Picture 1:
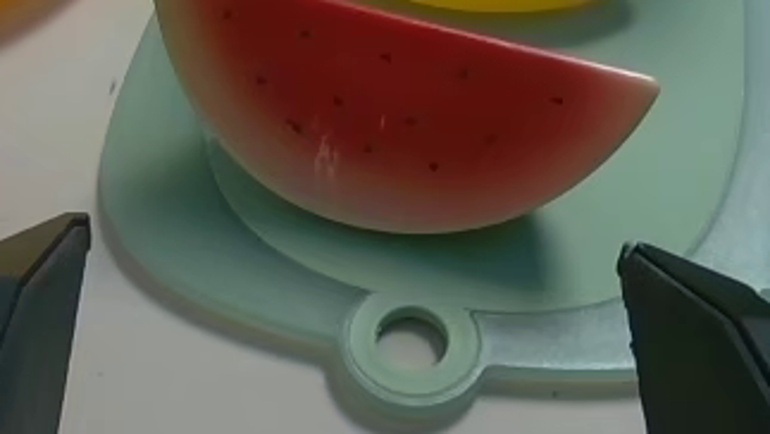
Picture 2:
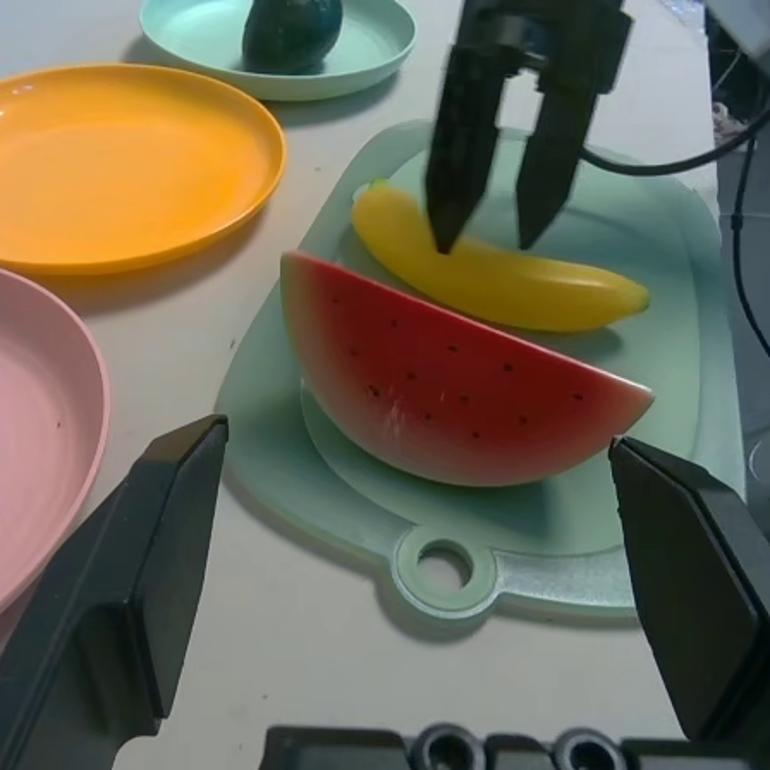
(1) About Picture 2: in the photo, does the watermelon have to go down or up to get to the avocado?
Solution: up
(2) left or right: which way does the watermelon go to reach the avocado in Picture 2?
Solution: left
